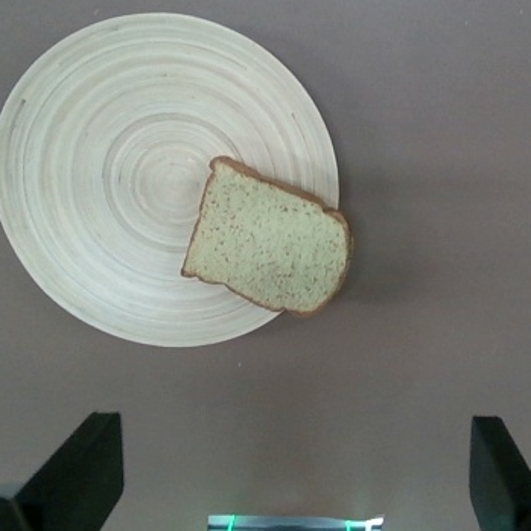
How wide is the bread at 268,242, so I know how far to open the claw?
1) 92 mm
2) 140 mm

2

